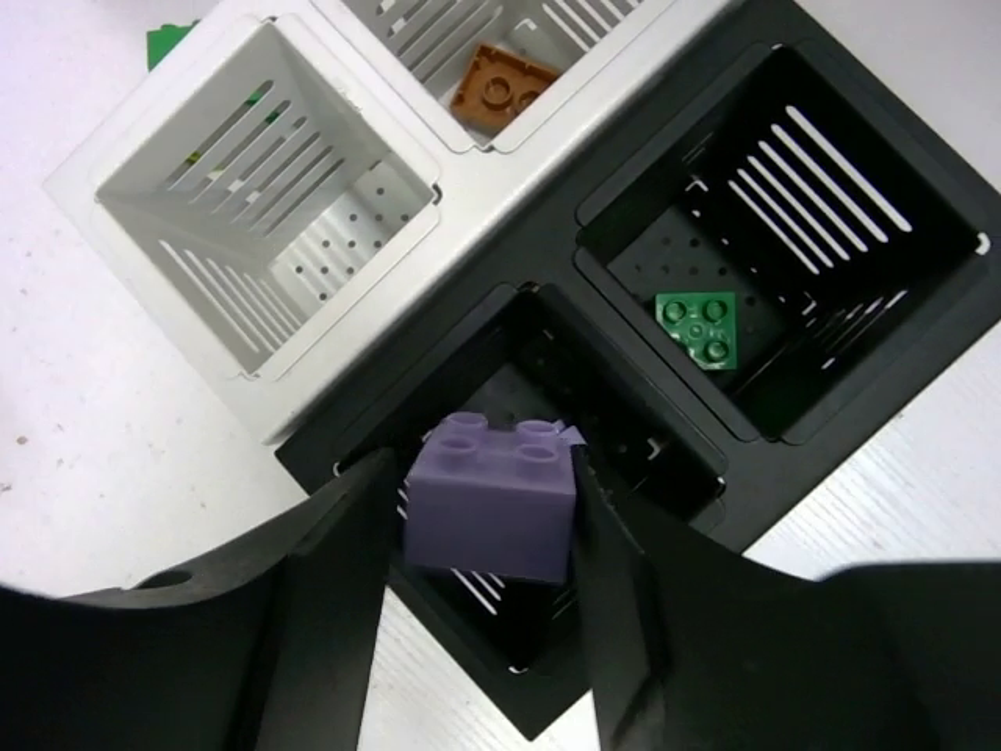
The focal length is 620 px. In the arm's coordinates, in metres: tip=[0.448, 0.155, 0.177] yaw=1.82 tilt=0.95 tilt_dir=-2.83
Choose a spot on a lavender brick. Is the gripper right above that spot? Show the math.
Lavender brick: pixel (491, 493)
Spot straight below the gripper: (482, 459)
Offset right in the picture ≈ 0.005 m
Offset up in the picture ≈ -0.004 m
Picture right, in the arm's axes = (cos(yaw), sin(yaw)) = (cos(1.82), sin(1.82)) = (-0.247, 0.969)
Picture up, in the arm's axes = (-sin(yaw), cos(yaw)) = (-0.969, -0.247)
Move = offset right × picture right + offset up × picture up = 0.005 × (-0.247, 0.969) + (-0.004) × (-0.969, -0.247) = (0.003, 0.006) m
Goal = tip + move = (0.448, 0.155) + (0.003, 0.006) = (0.451, 0.161) m
Distance to move = √(0.003² + 0.006²) = 0.007 m
Lined up (within 0.02 m)? 0.007 < 0.02, so yes
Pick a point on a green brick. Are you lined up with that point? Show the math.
Green brick: pixel (696, 319)
Spot straight below the gripper: (482, 459)
Offset right in the picture ≈ 0.075 m
Offset up in the picture ≈ 0.050 m
Picture right, in the arm's axes = (cos(yaw), sin(yaw)) = (cos(1.82), sin(1.82)) = (-0.247, 0.969)
Picture up, in the arm's axes = (-sin(yaw), cos(yaw)) = (-0.969, -0.247)
Move = offset right × picture right + offset up × picture up = 0.075 × (-0.247, 0.969) + 0.050 × (-0.969, -0.247) = (-0.067, 0.060) m
Goal = tip + move = (0.448, 0.155) + (-0.067, 0.060) = (0.381, 0.215) m
Distance to move = √((-0.067)² + 0.060²) = 0.090 m
Lined up (within 0.02 m)? 0.090 ≥ 0.02, so no
